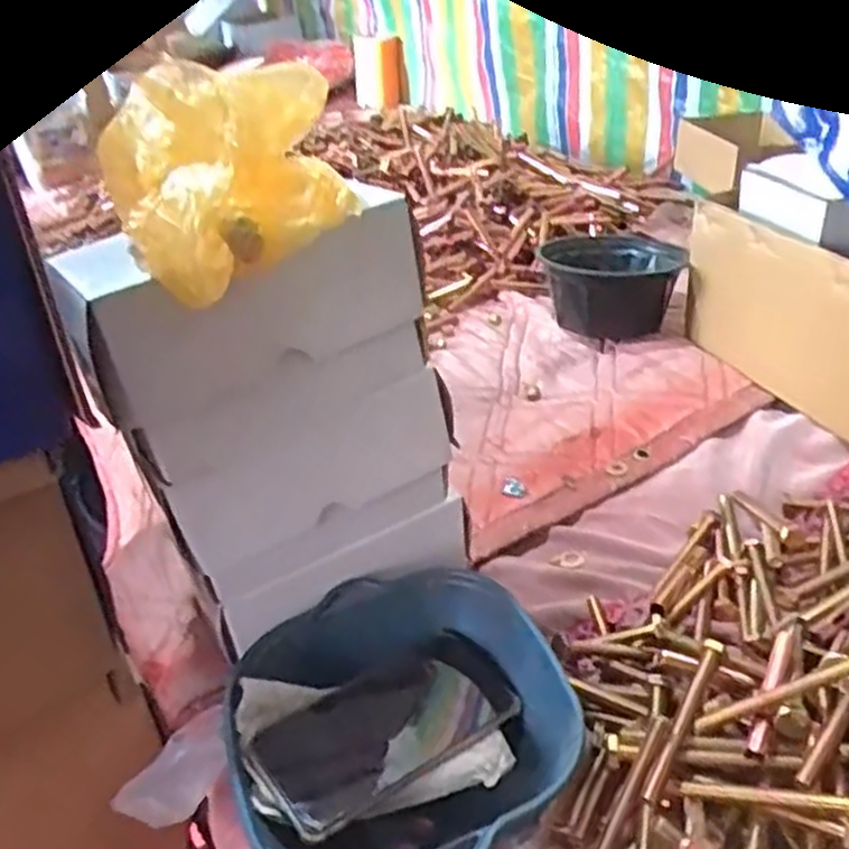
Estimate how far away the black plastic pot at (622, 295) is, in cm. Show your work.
Endpoints: (538, 256), (688, 256)
Physical size ≈ 17.0 cm
Size in pixels = 688 − 538 = 150 px
Focal length ≈ 840 px
Depth = focal length × physical size ÷ size in pixels = 840 × 17.0 ÷ 150 = 95.2 cm
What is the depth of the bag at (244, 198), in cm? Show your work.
Endpoints: (110, 199), (359, 199)
Physical size ≈ 12.7 cm
Size in pixels = 359 − 110 = 249 px
Depth = focal length × physical size ÷ size in pixels = 840 × 12.7 ÷ 249 = 42.8 cm
